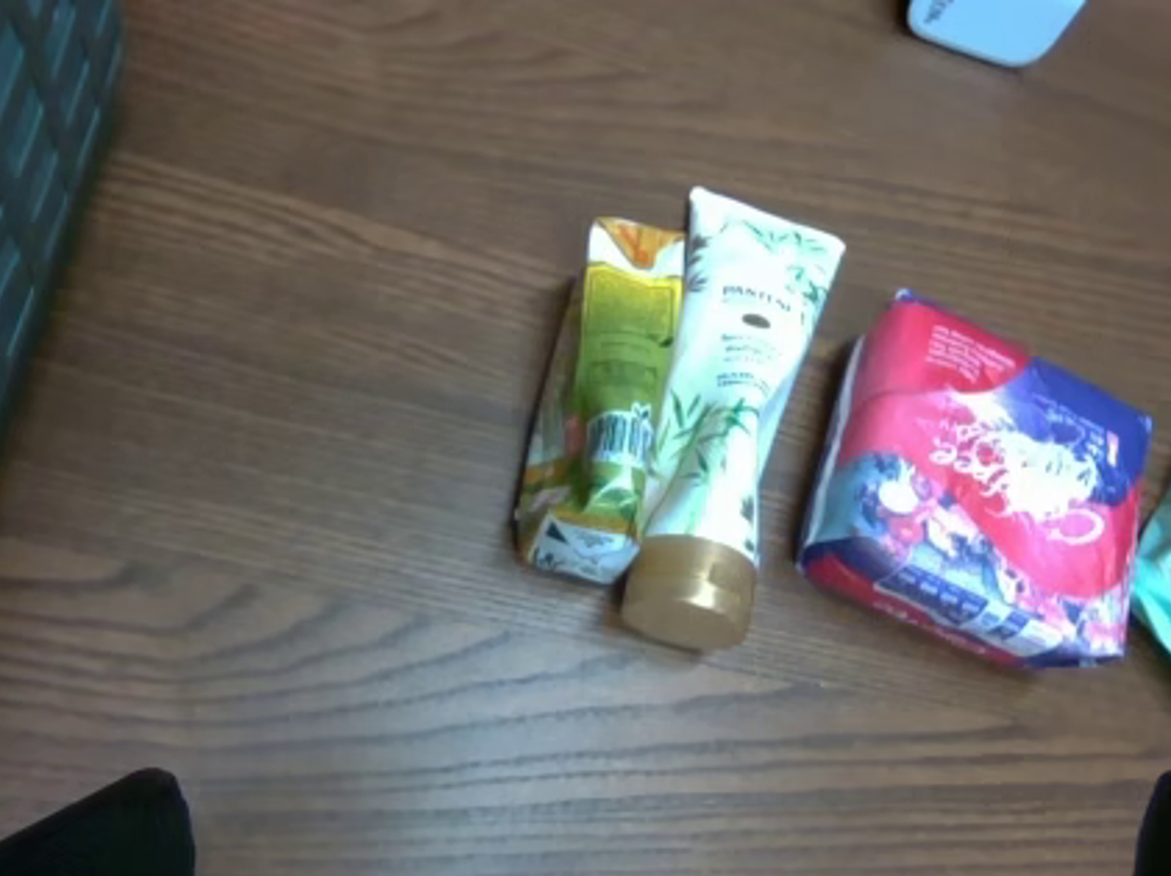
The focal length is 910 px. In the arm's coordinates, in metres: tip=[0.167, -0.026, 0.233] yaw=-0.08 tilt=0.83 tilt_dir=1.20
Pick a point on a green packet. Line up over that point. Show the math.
Green packet: pixel (593, 443)
Going straight down, the gripper lands at: (437, 812)
Offset right in the picture: about 0.037 m
Offset up in the picture: about 0.120 m
Picture right, in the arm's axes = (cos(yaw), sin(yaw)) = (cos(-0.08), sin(-0.08)) = (0.997, -0.080)
Picture up, in the arm's axes = (-sin(yaw), cos(yaw)) = (0.080, 0.997)
Move = offset right * picture right + offset up * picture up = 0.037 * (0.997, -0.080) + 0.120 * (0.080, 0.997) = (0.046, 0.117) m
Target = tip + move = (0.167, -0.026) + (0.046, 0.117) = (0.213, 0.091) m
Length of the move = sqrt(0.046^2 + 0.117^2) = 0.126 m
Lined up before the move (within 0.02 m)? 0.126 >= 0.02, so no
